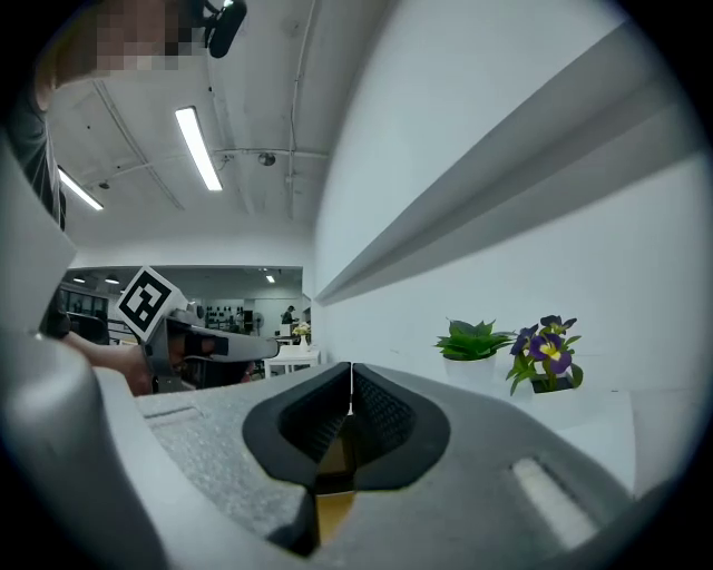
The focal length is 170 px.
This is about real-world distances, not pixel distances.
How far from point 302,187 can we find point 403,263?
7.578 ft

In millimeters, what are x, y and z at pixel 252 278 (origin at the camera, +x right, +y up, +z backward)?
(-2603, 112, -3900)

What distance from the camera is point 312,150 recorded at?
165.6cm

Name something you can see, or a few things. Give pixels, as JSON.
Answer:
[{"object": "ceiling strip lights", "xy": [197, 144]}]

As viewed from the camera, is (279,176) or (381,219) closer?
(381,219)

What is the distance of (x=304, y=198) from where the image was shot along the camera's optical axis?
255.8 cm

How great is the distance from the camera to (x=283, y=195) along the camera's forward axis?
2.504 meters

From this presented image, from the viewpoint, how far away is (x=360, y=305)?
124.0 cm

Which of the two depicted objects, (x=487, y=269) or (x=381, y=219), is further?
(x=381, y=219)

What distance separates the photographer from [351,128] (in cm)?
94.2

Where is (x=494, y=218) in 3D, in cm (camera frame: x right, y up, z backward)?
(35.6, 16.5, -34.4)

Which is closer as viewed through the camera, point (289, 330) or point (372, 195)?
point (372, 195)

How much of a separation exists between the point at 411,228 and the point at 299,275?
401.4 centimetres

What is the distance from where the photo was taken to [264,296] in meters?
3.928

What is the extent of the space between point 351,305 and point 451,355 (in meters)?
1.173

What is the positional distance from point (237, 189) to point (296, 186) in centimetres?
105.7

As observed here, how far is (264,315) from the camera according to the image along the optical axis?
12.624 feet

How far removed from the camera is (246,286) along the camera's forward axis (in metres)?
3.824
